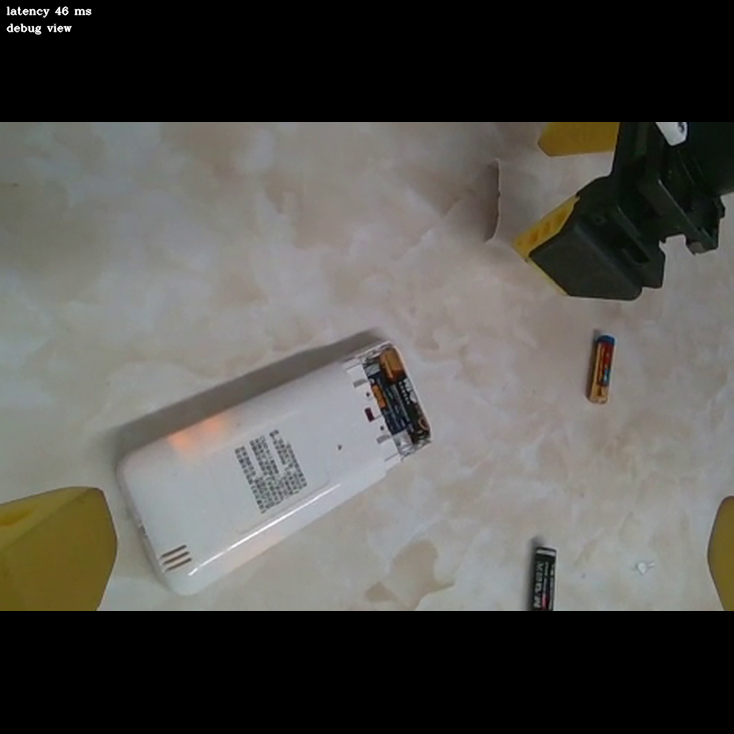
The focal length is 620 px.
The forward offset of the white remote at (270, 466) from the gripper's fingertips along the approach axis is 110 millimeters.
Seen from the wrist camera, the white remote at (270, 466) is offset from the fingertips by 53 millimeters left.
